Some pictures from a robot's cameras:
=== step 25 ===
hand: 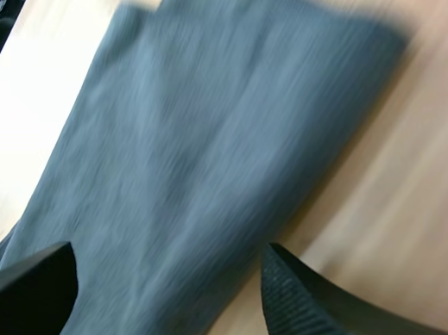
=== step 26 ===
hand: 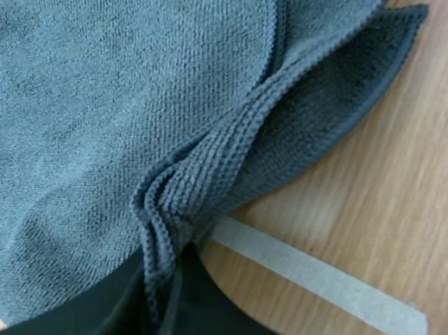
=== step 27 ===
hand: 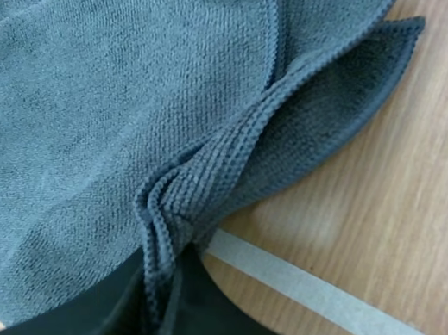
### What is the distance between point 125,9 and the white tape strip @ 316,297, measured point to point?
15.8 centimeters

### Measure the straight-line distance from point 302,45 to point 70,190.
12.8 centimeters

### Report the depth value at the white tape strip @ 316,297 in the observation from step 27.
12.6 centimeters

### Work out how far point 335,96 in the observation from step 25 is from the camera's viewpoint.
13.5 centimeters

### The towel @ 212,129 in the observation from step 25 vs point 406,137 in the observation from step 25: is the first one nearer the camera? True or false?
false

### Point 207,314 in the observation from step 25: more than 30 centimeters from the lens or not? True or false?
false

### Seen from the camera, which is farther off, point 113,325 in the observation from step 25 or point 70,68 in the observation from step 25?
point 70,68 in the observation from step 25

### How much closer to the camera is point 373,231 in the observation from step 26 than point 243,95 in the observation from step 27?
2.0 centimeters

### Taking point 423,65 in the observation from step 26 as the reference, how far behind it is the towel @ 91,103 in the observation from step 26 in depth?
5.0 centimeters

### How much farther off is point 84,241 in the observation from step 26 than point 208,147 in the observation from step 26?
3.4 centimeters

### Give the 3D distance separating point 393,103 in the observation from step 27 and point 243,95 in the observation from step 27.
5.6 centimeters

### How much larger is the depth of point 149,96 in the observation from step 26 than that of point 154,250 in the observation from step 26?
4.8 centimeters

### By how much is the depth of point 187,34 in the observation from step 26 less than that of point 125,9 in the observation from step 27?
2.2 centimeters

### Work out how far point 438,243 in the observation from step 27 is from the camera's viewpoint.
11.1 centimeters

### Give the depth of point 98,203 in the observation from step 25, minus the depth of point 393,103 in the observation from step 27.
9.4 centimeters

